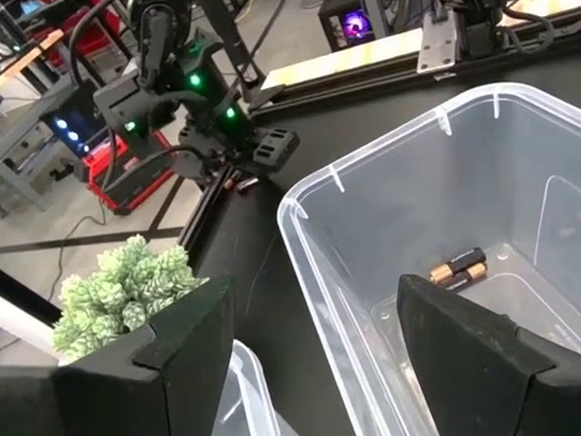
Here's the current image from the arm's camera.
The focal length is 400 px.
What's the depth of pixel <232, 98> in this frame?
~460 millimetres
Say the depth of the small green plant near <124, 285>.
~350 millimetres
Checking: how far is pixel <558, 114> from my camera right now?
~243 millimetres
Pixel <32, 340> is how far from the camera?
~1565 millimetres
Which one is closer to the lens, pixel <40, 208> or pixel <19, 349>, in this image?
Pixel <19, 349>
